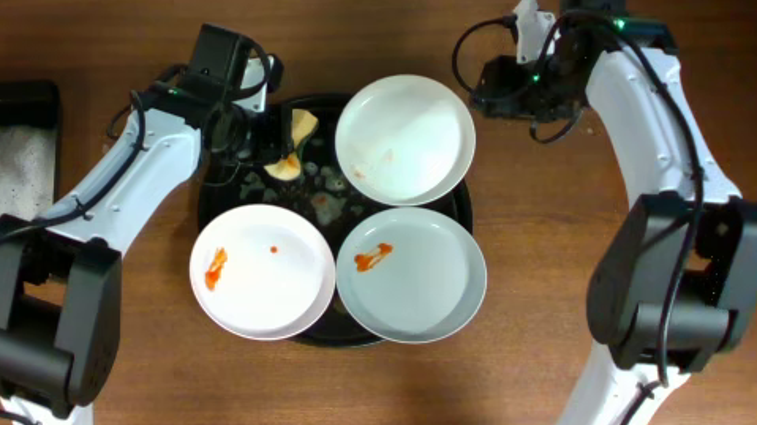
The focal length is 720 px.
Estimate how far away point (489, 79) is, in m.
0.832
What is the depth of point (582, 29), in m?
0.666
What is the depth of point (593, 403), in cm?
59.7
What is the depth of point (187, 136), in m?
0.622
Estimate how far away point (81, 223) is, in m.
0.516
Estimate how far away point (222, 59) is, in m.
0.707
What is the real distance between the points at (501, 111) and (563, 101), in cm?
6.4
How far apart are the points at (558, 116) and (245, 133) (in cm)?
36.0
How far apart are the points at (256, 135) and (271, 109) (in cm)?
3.5
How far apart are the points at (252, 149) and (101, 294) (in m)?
0.353
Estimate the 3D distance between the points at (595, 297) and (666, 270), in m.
0.071
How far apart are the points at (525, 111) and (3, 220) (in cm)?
57.5
